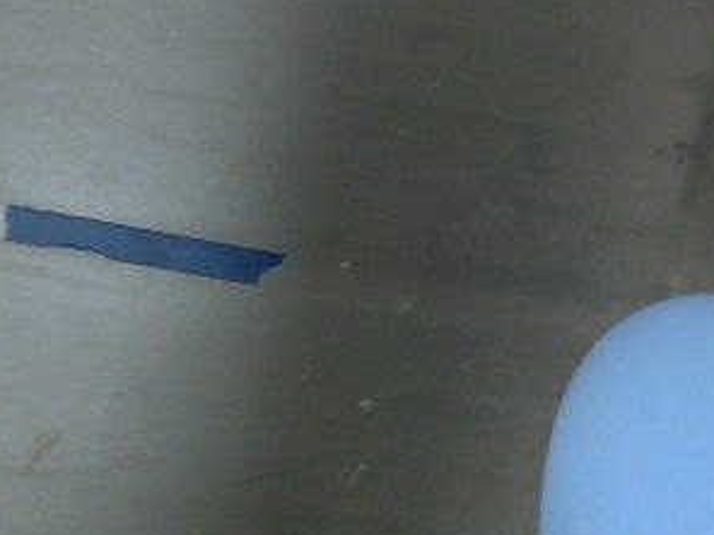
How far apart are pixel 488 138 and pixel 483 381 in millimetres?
68

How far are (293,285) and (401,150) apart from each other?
0.157ft

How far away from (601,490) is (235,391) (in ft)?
0.59

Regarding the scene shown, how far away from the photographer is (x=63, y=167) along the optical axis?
1.006 ft

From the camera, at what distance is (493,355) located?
1.015ft

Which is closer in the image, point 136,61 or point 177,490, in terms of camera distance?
point 136,61

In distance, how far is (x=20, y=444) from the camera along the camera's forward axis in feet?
1.07

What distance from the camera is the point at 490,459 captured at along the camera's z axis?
1.039ft

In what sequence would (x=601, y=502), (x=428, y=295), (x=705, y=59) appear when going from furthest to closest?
(x=428, y=295), (x=705, y=59), (x=601, y=502)

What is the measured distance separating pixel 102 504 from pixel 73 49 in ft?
0.42

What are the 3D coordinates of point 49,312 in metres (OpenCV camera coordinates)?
(-0.083, 0.012, 0.317)

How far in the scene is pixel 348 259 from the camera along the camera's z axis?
0.31 m

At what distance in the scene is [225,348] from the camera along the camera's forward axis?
12.40 inches

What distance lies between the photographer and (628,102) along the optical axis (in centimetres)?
28.9

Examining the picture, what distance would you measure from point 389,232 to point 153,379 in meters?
0.08

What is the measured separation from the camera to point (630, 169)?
0.963ft

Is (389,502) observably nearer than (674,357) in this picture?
No

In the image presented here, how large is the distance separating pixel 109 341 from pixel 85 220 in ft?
0.11

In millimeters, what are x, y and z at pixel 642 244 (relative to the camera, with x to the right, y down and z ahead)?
(78, -6, 298)

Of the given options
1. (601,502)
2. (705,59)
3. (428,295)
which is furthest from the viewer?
(428,295)

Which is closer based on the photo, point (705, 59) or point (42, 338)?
point (705, 59)

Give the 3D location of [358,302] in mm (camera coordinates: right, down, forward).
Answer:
(1, 10, 309)

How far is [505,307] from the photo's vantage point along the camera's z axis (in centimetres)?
30.6
